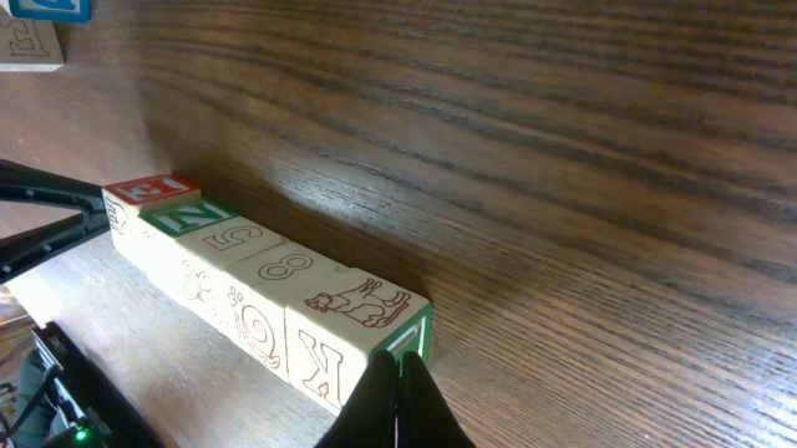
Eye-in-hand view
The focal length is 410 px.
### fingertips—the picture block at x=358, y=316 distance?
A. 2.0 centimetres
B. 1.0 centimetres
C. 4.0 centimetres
A. 2.0 centimetres

